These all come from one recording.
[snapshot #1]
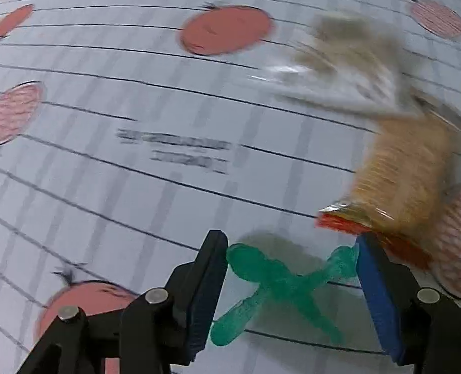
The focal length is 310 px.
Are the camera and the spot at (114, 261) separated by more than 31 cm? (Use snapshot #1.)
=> No.
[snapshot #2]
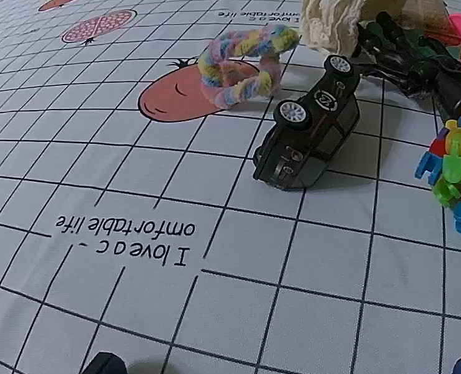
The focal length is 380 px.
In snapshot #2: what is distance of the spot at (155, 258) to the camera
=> About 14.1 cm.
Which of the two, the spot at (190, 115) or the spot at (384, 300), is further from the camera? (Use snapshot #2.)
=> The spot at (190, 115).
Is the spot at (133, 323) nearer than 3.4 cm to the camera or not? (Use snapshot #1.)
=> No.
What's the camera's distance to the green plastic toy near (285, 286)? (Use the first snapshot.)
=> About 11.9 cm.
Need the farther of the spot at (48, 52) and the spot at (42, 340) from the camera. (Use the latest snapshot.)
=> The spot at (48, 52).
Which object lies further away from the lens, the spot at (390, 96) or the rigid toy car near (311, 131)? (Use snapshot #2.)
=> The spot at (390, 96).
